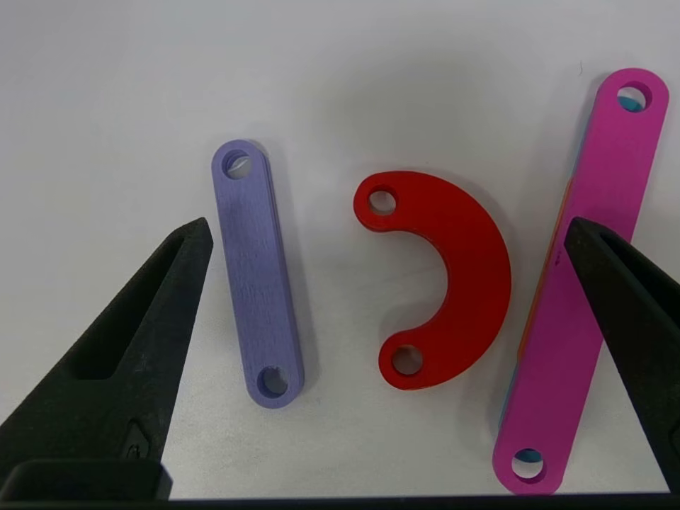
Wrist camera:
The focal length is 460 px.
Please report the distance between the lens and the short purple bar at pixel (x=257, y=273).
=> about 5.9 in
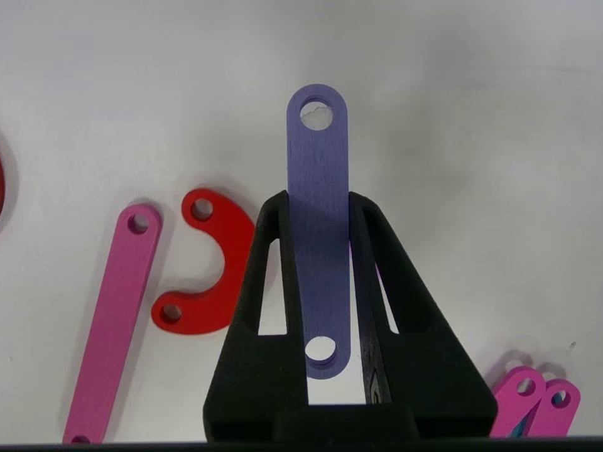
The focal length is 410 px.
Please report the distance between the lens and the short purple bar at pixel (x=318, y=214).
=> about 4.9 in
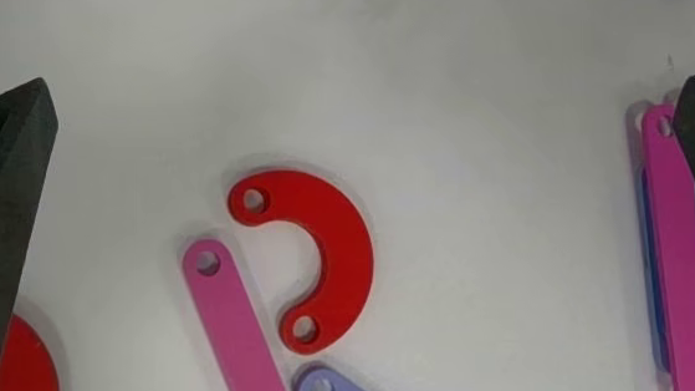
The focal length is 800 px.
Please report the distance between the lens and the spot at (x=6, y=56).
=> about 11.0 in
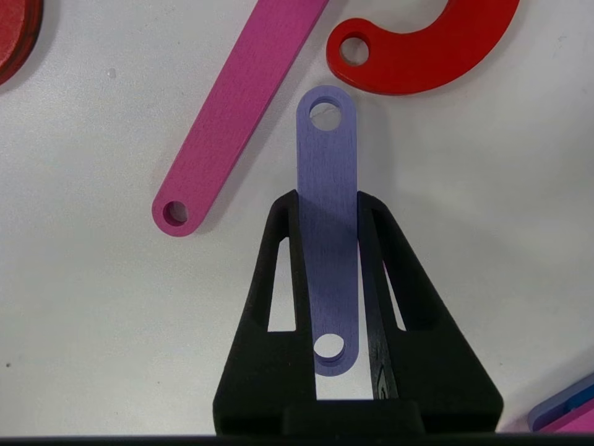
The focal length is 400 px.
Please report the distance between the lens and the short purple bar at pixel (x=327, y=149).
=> about 4.6 in
